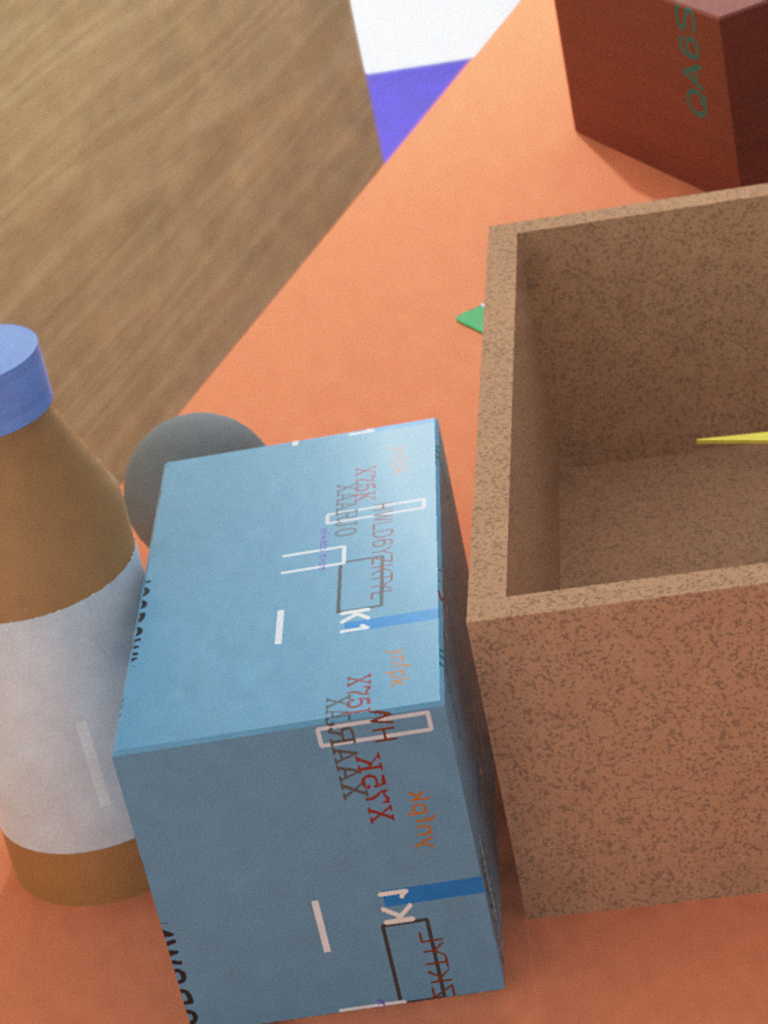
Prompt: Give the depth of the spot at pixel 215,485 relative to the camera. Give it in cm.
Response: approximately 57.8 centimetres

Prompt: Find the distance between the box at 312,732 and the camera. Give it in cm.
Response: approximately 48.4 centimetres

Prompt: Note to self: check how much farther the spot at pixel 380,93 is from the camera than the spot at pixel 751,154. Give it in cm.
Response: approximately 284.3 centimetres

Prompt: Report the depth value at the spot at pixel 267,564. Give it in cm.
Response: approximately 54.1 centimetres

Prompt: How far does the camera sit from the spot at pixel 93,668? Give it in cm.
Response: approximately 54.1 centimetres

